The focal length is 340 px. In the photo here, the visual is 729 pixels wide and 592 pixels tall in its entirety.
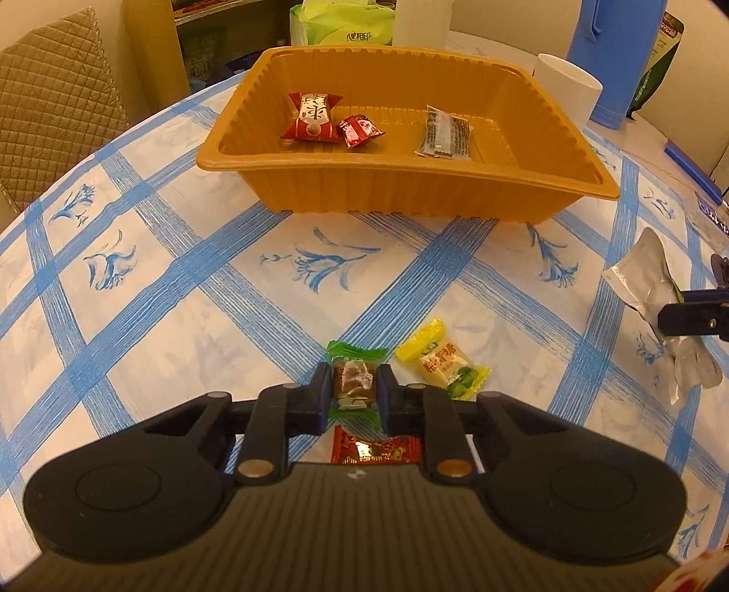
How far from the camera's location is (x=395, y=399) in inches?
3.94

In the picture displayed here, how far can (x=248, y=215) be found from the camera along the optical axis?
0.230m

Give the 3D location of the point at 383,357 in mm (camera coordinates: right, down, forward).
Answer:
(15, 37, 177)

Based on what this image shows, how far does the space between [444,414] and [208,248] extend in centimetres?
18.9

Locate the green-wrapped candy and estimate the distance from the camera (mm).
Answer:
(353, 381), 136 mm

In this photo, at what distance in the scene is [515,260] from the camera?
0.217 metres

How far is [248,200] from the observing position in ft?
0.783

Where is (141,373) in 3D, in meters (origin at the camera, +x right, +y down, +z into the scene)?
(-0.125, 0.050, 0.165)

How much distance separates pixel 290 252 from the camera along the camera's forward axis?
0.702 ft

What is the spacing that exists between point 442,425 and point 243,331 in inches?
5.36

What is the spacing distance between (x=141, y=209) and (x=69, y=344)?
0.124m

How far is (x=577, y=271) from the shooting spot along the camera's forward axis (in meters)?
0.215

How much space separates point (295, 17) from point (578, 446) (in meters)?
0.500

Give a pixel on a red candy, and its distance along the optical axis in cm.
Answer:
(375, 450), 13.7 cm

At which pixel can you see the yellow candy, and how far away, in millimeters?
[444,361], 166 millimeters

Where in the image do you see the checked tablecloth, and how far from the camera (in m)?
[182,291], 0.195 m

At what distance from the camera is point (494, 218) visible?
233mm

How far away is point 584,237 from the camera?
23.5 cm

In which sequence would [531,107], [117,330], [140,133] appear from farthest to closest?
[140,133] > [531,107] > [117,330]

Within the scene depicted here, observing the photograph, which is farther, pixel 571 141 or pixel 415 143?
pixel 415 143

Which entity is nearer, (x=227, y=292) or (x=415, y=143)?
(x=227, y=292)

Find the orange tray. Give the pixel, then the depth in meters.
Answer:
(410, 191), 0.203 meters
